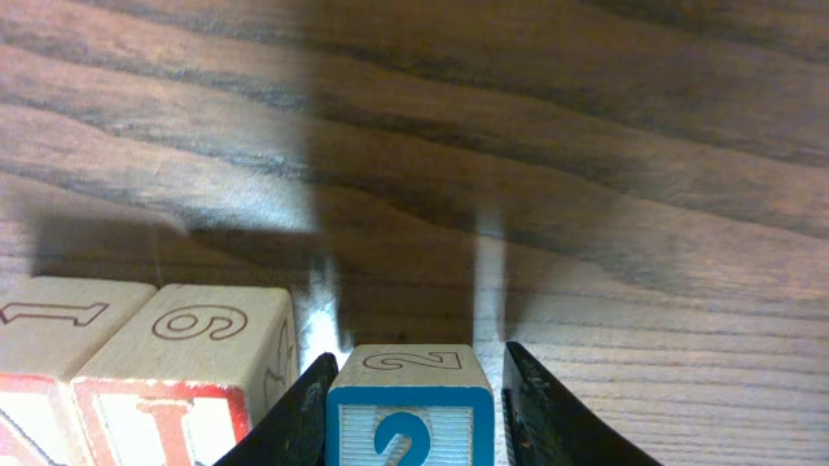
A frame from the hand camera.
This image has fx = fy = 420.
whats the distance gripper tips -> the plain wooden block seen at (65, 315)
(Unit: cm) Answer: 7.2 centimetres.
